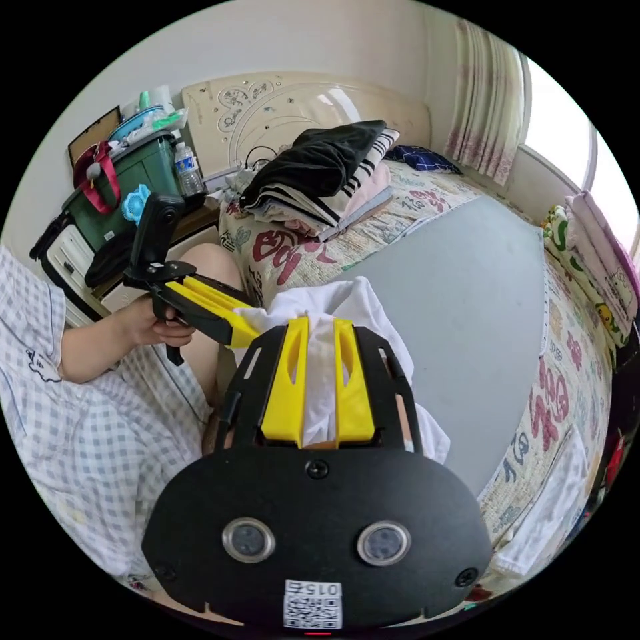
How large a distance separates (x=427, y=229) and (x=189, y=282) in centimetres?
69.8

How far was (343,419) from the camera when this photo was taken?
0.210ft

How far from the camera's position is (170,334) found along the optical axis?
0.673 feet

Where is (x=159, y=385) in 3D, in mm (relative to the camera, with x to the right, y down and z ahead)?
(-322, 121, 292)

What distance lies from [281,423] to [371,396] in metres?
0.04

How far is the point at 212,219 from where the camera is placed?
0.62 m

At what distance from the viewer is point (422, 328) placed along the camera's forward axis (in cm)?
35.5

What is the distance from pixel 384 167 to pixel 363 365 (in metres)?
0.80

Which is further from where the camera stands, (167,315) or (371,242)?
(371,242)

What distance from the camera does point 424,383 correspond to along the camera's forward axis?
301 millimetres

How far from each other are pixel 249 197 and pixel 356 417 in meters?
0.58

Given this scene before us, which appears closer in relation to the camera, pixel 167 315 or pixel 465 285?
pixel 167 315

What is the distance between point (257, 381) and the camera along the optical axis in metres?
0.08

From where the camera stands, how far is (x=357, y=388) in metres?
0.07

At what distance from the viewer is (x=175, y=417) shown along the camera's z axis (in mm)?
295

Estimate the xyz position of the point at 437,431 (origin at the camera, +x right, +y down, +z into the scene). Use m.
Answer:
(0.196, 0.174, 0.247)
